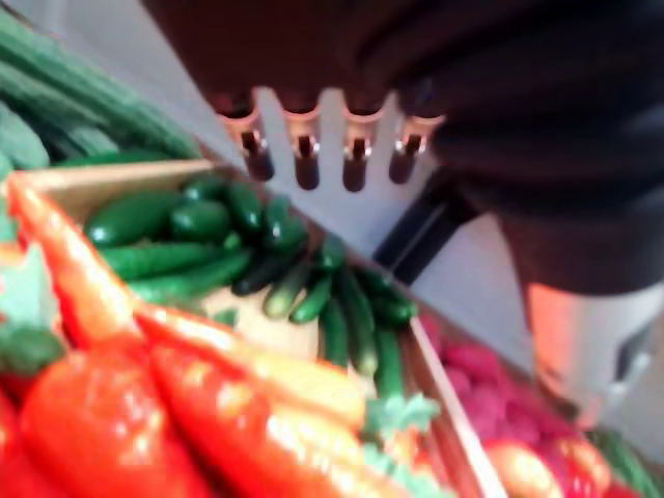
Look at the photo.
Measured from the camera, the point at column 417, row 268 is 0.71 m away.
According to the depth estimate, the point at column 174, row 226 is 0.35 m from the camera.
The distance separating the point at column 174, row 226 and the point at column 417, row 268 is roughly 0.51 m.
